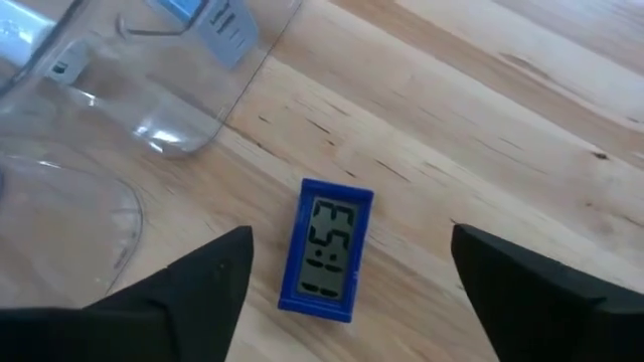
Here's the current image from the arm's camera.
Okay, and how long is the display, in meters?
0.061
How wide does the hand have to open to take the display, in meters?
0.034
